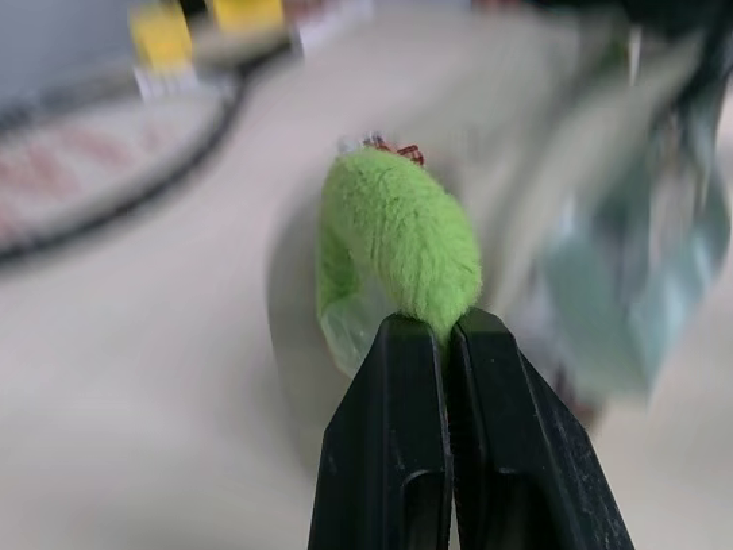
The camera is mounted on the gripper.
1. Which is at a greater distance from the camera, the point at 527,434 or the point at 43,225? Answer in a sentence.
In this photo, of the point at 527,434 and the point at 43,225, the more distant one is the point at 43,225.
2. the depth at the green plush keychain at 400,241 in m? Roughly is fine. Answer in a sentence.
Looking through the camera, the green plush keychain at 400,241 is about 0.09 meters away.
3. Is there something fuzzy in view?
Yes, there is.
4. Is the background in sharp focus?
No, the background is blurry.
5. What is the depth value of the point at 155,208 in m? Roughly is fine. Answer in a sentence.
The point at 155,208 has a depth from the camera of 0.42 meters.
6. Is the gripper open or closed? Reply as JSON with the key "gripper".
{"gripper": "closed"}
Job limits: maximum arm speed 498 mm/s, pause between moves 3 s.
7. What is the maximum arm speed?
The maximum arm speed is 498 mm/s.
